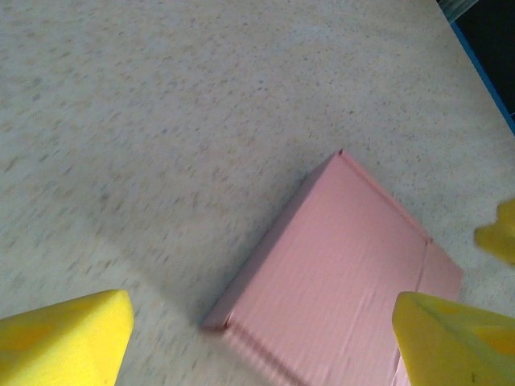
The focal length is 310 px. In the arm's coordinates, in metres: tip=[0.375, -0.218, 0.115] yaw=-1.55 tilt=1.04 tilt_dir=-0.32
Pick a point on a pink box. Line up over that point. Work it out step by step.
Pink box: pixel (306, 309)
Where the gripper would land: (172, 328)
Error right in the picture ≈ 0.060 m
Error up in the picture ≈ 0.010 m
Picture right, in the arm's axes = (cos(yaw), sin(yaw)) = (cos(-1.55), sin(-1.55)) = (0.021, -1.000)
Picture up, in the arm's axes = (-sin(yaw), cos(yaw)) = (1.000, 0.021)
Move = error right × picture right + error up × picture up = 0.060 × (0.021, -1.000) + 0.010 × (1.000, 0.021) = (0.011, -0.060) m
New position = tip + move = (0.375, -0.218) + (0.011, -0.060) = (0.386, -0.278) m
Distance to move = √(0.011² + (-0.060)²) = 0.061 m
Lined up already (within 0.02 m)? 0.061 ≥ 0.02, so no
